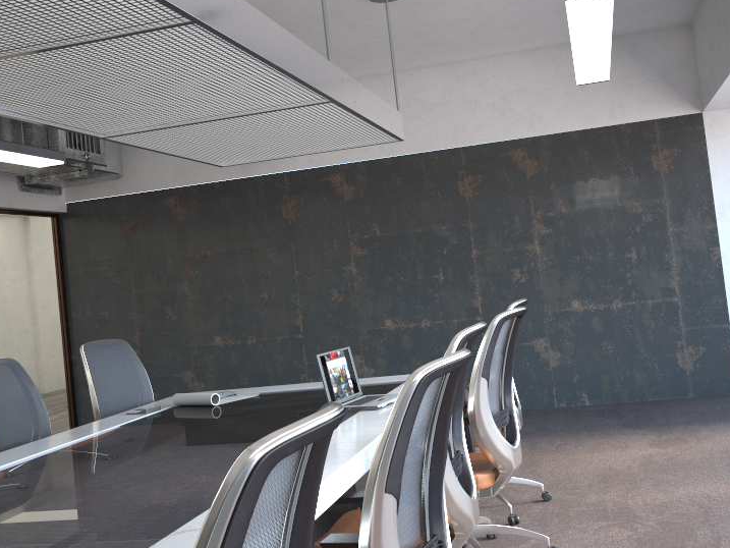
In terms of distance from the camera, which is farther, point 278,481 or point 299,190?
point 299,190

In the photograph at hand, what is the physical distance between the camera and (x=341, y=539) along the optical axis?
258cm

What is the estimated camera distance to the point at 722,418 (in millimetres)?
7030

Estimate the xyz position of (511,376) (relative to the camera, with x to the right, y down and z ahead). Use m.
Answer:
(0.70, 0.49, 4.32)

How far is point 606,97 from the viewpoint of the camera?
27.1 ft

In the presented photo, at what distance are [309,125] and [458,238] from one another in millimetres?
3546

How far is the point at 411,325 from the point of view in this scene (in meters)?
8.76

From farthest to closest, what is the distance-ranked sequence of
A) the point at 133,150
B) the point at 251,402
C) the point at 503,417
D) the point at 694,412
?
1. the point at 133,150
2. the point at 694,412
3. the point at 251,402
4. the point at 503,417

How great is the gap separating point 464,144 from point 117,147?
3441 millimetres

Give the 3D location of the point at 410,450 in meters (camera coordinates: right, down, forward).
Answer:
(0.12, 0.44, 2.30)

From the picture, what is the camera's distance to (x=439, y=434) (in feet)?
7.86

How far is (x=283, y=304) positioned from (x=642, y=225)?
11.7 ft

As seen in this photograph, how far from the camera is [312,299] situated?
9012 mm

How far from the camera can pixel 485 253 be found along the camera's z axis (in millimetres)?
8570

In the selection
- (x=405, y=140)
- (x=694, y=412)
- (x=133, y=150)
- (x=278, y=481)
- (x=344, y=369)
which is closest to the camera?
(x=278, y=481)

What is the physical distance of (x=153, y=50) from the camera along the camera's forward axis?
11.2 feet

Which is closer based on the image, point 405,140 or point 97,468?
point 97,468

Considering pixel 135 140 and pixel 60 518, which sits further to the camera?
pixel 135 140

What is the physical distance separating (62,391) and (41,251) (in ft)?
4.86

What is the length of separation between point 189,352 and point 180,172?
1.86 meters

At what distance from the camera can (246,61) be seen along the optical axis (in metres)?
3.72

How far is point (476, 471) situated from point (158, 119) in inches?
94.4

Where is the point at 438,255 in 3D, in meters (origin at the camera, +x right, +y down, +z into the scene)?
(0.71, -0.18, 8.69)
